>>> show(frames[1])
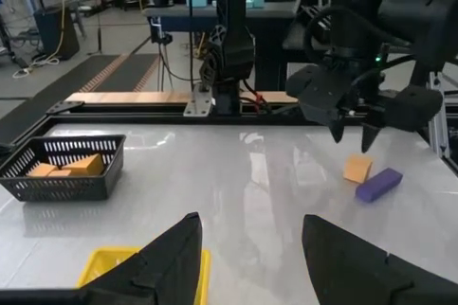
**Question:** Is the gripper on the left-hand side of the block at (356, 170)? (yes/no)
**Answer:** Yes.

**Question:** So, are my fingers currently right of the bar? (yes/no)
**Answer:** No.

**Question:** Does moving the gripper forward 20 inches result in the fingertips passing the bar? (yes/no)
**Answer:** Yes.

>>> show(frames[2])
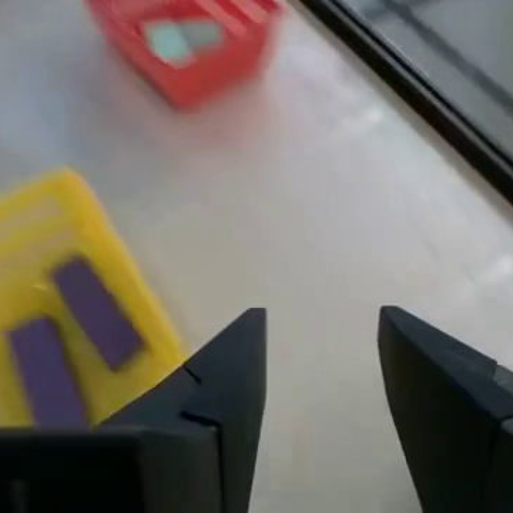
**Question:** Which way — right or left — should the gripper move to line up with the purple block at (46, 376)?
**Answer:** Left.

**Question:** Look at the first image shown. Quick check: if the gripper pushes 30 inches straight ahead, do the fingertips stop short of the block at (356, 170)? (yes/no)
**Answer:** No.

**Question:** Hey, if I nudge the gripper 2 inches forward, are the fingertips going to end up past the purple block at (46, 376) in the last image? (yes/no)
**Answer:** No.

